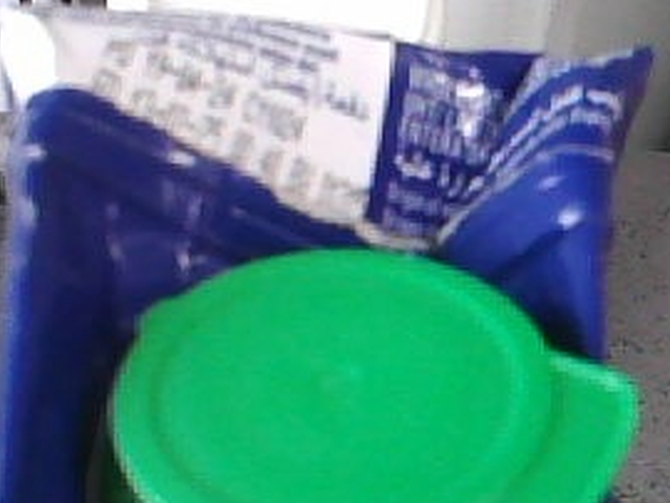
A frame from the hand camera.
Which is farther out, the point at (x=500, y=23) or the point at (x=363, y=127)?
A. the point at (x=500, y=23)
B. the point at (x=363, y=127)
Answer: A
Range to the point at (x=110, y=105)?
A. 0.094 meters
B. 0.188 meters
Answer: A
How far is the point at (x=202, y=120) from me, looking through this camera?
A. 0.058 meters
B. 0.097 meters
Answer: B
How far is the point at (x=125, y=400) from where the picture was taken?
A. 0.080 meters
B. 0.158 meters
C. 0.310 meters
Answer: A
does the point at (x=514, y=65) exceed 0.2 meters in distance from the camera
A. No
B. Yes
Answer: A
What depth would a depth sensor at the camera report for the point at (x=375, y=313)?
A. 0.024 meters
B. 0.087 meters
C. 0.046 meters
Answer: B
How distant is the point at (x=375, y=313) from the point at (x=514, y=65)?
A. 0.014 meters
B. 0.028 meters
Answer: B
